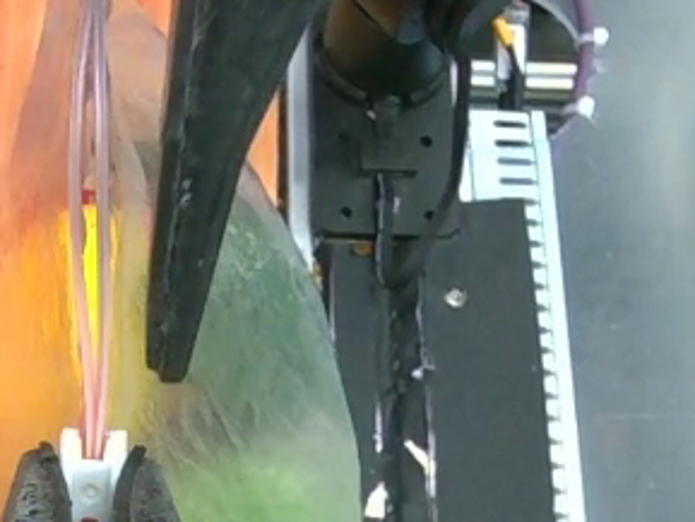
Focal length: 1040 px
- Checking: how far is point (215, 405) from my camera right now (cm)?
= 16.0
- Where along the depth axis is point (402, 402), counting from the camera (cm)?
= 48.9
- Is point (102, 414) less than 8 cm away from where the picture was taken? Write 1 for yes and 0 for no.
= 0
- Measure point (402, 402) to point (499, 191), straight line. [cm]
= 12.0
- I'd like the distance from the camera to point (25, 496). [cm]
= 11.7
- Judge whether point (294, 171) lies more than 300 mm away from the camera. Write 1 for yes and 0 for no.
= 1
